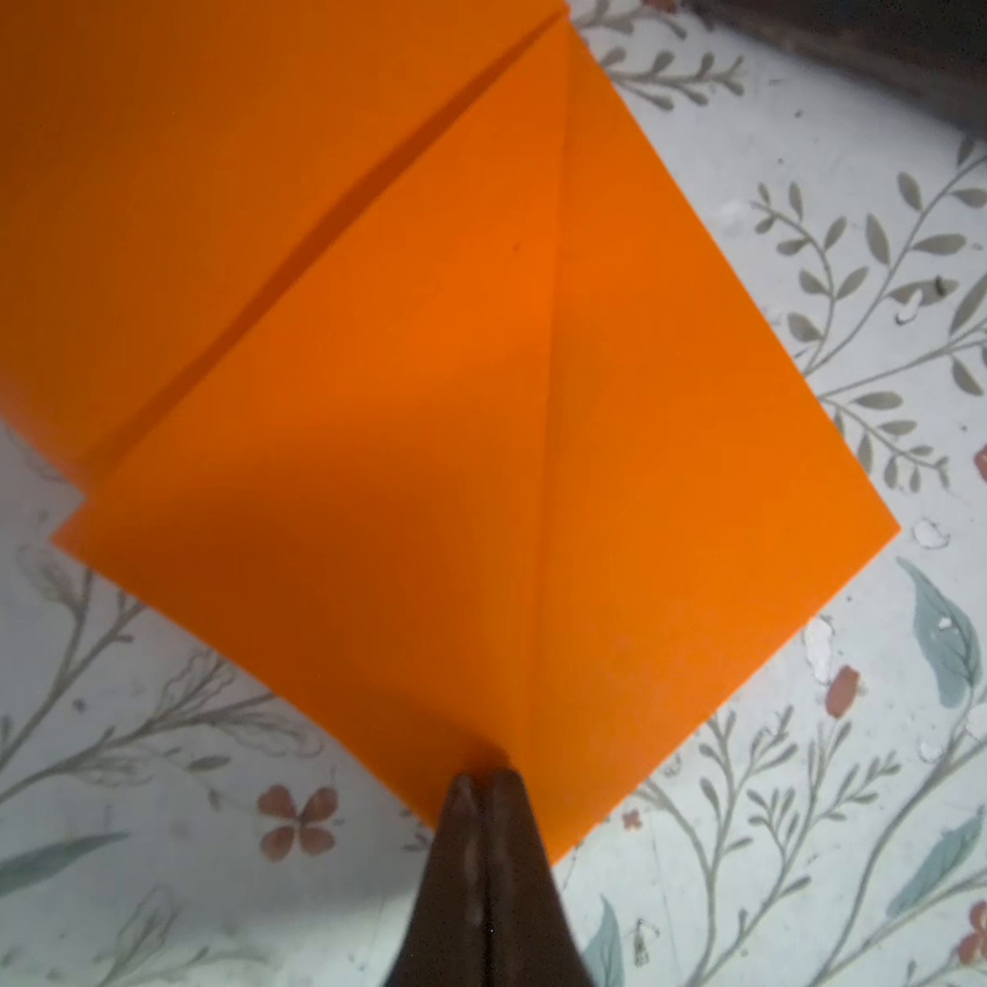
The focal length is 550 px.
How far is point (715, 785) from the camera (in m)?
0.104
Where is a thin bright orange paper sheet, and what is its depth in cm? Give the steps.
Pixel: (326, 275)
Edges: (83, 488), (589, 56)
Apparent size = √((589 − 83)² + (488 − 56)²) = 665 px
Real size ≈ 9.8 cm
Depth = focal length × real size ÷ apparent size = 550 × 9.8 ÷ 665 = 8.1 cm
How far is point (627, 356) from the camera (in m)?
0.091
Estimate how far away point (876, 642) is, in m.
0.106
